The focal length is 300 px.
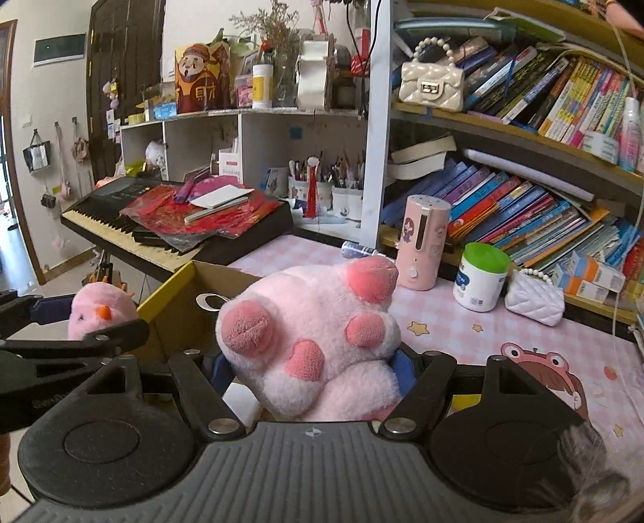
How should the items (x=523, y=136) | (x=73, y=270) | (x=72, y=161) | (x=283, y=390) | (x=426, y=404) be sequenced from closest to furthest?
(x=426, y=404)
(x=283, y=390)
(x=523, y=136)
(x=72, y=161)
(x=73, y=270)

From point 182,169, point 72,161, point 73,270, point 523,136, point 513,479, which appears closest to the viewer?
point 513,479

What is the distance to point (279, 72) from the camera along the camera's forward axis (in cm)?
68.0

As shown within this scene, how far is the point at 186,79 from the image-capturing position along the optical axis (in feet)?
2.32

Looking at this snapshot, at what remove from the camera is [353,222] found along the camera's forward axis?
80.5cm

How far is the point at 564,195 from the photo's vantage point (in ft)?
1.44

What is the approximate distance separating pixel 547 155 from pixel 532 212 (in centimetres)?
13.6

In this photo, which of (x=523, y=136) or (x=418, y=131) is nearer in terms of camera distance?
(x=523, y=136)

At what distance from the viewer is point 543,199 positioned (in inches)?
18.44

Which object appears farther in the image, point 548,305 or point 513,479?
point 548,305

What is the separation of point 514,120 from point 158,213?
2.744 ft

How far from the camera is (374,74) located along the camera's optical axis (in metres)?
0.47

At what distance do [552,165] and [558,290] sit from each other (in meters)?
0.26

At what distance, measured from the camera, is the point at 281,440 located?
0.176 ft

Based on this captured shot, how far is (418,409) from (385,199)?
639 mm

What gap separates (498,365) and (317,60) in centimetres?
56.9

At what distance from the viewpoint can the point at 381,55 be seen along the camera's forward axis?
1.454ft

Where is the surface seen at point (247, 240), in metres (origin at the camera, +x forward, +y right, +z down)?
(0.623, -0.135, -0.057)

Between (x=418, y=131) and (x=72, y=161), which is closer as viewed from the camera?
(x=418, y=131)

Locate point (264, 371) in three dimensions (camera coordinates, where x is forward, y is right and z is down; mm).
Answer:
(99, -16, 36)

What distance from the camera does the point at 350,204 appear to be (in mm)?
802

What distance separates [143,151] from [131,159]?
6.8 cm

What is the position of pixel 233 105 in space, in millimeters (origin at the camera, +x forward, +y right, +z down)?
(818, -243, -506)
